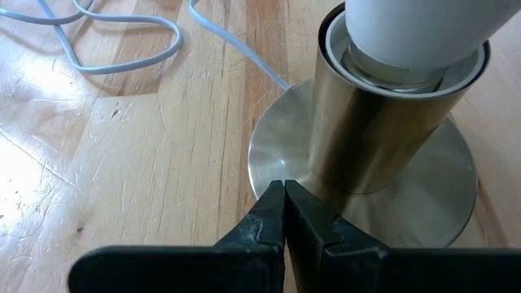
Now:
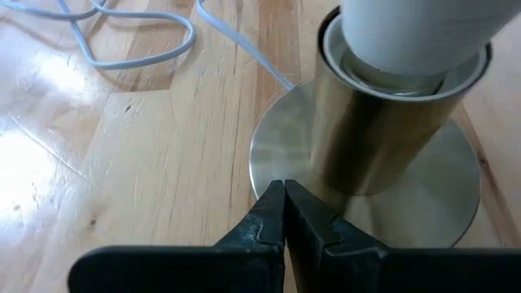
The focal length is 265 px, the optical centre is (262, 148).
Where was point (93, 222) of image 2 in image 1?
[79, 229]
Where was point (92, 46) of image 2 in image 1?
[77, 51]
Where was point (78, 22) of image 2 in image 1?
[62, 26]
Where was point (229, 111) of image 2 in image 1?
[218, 114]
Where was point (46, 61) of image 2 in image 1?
[30, 66]
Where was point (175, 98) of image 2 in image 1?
[163, 101]
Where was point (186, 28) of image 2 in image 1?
[173, 32]
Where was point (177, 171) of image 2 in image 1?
[166, 175]
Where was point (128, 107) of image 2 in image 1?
[115, 112]
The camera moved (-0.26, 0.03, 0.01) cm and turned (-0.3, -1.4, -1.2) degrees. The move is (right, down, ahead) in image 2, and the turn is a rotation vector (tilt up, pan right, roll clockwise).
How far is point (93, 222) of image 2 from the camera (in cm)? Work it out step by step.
Match in image 1: (79, 229)
Lens distortion: small
Corrected for the turn = (79, 229) rotated by (0.3, 1.4, 1.2) degrees = (87, 222)
Shift in x = 87 - 93 = -6 px, too small to triangulate
Estimated depth ≈ 13.7 cm
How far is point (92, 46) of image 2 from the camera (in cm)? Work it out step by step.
Match in image 1: (77, 51)
Lens distortion: small
Corrected for the turn = (77, 51) rotated by (0.3, 1.4, 1.2) degrees = (88, 47)
Shift in x = 88 - 92 = -4 px, too small to triangulate
Estimated depth ≈ 21.1 cm
